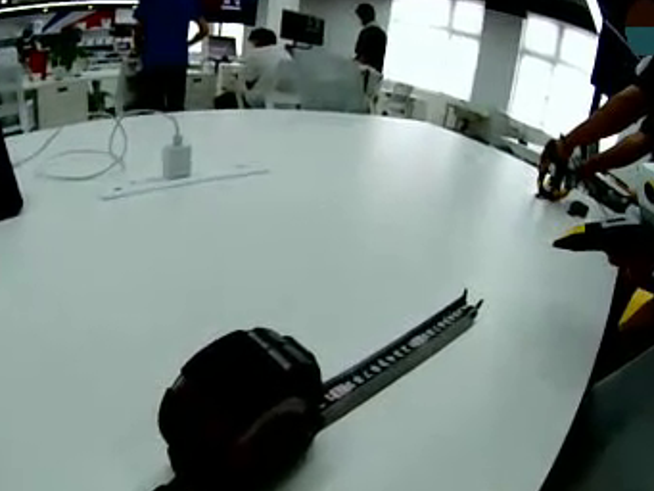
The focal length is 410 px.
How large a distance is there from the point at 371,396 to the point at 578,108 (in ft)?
18.394

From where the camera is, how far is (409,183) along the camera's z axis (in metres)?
0.828

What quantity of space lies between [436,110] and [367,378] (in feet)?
19.775

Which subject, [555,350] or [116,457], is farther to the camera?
[555,350]

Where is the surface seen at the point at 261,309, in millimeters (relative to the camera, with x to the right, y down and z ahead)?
(-56, 55, 346)

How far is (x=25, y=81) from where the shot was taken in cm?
241.1

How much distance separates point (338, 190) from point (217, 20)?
4.254 m

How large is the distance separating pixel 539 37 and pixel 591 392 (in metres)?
5.756

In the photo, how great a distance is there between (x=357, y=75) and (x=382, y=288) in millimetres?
1721

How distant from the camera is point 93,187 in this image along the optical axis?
0.533 meters

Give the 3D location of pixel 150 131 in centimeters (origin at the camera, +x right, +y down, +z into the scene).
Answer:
(-40.0, -28.1, 87.4)

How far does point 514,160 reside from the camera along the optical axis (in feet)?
5.481

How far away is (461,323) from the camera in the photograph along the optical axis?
375mm

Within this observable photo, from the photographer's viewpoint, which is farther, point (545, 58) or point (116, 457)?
point (545, 58)

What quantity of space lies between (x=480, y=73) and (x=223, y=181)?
222.12 inches

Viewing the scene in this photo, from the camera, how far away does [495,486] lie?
0.227m

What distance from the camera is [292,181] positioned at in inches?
26.75

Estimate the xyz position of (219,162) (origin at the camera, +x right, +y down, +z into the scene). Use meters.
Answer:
(-0.190, -0.156, 0.718)

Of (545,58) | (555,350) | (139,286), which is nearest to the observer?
(139,286)

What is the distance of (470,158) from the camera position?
4.427 feet

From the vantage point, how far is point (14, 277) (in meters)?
0.311

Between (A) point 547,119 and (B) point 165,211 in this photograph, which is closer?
(B) point 165,211

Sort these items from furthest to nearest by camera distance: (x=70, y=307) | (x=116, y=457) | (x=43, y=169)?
1. (x=43, y=169)
2. (x=70, y=307)
3. (x=116, y=457)
